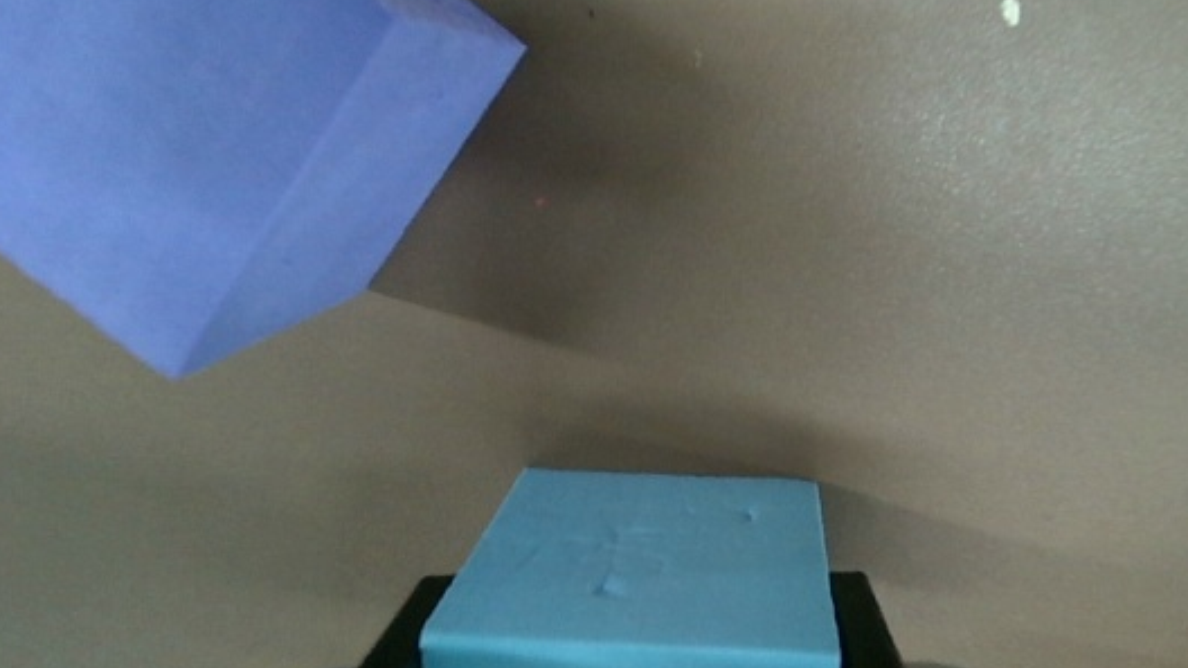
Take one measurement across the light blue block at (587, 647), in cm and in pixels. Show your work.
True span ≈ 5.9 cm
Edge pixels: (421, 647), (838, 647)
Span in pixels = 838 − 421 = 417 px
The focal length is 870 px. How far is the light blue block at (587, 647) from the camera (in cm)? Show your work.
Distance from the camera = focal length × true span ÷ span in pixels = 870 × 5.9 ÷ 417 = 12.3 cm
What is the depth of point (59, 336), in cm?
18.3
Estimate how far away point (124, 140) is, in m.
0.11
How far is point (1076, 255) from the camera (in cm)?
16.4
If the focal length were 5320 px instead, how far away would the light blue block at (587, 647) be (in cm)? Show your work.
Distance from the camera = focal length × true span ÷ span in pixels = 5320 × 5.9 ÷ 417 = 75.3 cm
